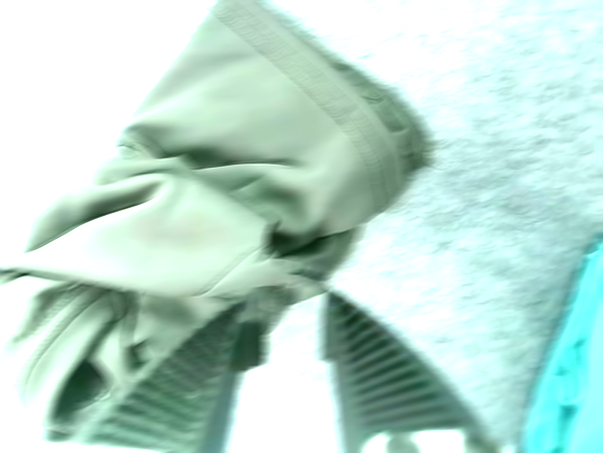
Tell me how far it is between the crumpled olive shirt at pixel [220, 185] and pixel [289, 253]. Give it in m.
approximately 0.045 m
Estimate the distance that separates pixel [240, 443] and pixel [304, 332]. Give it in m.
approximately 0.072 m
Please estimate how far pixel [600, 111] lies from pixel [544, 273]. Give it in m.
approximately 0.082 m
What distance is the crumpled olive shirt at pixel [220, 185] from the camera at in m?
approximately 0.215 m
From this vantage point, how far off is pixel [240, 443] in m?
approximately 0.249 m
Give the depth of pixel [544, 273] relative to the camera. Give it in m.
approximately 0.242 m
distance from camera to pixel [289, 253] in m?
approximately 0.220 m
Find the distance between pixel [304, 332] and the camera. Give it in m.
approximately 0.233 m
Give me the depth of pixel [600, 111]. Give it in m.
approximately 0.236 m
